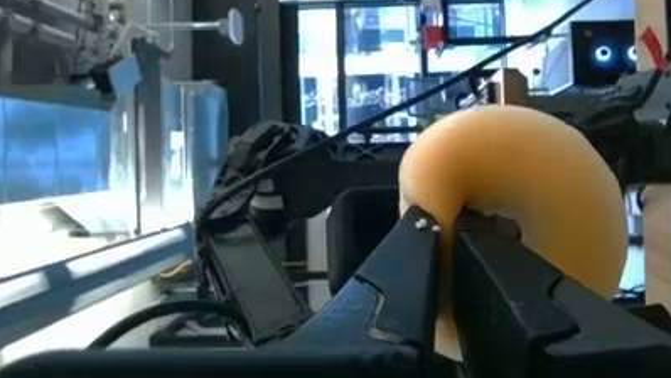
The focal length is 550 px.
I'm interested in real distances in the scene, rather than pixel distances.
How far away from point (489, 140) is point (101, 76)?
3.33m

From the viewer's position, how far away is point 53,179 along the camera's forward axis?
2634 millimetres

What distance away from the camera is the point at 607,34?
1.84 meters

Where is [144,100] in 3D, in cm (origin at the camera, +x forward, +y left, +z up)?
(351.0, 116.8, 55.4)

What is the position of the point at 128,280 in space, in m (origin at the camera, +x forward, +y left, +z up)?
(2.437, 0.848, -0.375)

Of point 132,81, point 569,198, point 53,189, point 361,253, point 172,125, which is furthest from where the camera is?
point 172,125

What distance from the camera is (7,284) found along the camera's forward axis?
183.9 cm

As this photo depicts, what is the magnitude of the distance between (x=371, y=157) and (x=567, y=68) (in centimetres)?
169.8

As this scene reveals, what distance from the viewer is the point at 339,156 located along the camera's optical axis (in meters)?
0.46

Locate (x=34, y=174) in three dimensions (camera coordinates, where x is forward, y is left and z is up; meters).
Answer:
(2.518, 1.282, 0.069)

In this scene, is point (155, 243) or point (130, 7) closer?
point (155, 243)

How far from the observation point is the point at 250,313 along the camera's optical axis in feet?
1.14

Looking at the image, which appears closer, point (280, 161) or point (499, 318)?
point (499, 318)

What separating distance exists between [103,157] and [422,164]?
125.41 inches

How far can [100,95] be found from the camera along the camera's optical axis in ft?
10.34

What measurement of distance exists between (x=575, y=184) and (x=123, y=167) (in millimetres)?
3520

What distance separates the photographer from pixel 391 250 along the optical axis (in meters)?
0.08

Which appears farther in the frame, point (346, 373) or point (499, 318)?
point (499, 318)

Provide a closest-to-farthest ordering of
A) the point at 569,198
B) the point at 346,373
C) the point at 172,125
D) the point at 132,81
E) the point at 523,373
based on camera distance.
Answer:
the point at 346,373 < the point at 523,373 < the point at 569,198 < the point at 132,81 < the point at 172,125

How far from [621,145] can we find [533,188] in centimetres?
40.1

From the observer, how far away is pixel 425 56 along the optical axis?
151.00 inches

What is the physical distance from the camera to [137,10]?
364.3 cm

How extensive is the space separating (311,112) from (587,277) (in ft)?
13.78
